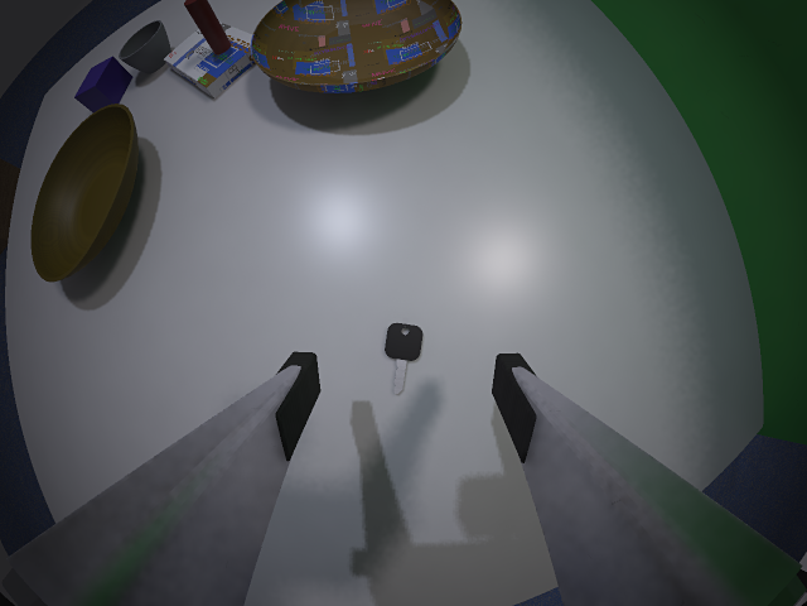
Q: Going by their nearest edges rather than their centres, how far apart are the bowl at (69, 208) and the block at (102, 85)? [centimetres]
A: 4.8 cm.
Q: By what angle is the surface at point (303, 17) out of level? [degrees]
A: 38 degrees.
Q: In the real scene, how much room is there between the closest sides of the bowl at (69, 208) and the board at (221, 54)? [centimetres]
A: 5.9 cm.
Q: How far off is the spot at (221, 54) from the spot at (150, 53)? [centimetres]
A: 9.6 cm.
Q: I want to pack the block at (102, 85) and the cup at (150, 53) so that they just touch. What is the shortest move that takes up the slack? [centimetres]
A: 1.0 cm.
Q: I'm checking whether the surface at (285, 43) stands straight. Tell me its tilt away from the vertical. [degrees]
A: 56 degrees.
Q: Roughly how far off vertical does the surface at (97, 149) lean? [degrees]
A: 48 degrees.
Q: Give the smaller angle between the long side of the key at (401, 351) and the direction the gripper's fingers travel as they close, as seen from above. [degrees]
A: 82 degrees.
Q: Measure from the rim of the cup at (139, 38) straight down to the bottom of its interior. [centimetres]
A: 3.5 cm.
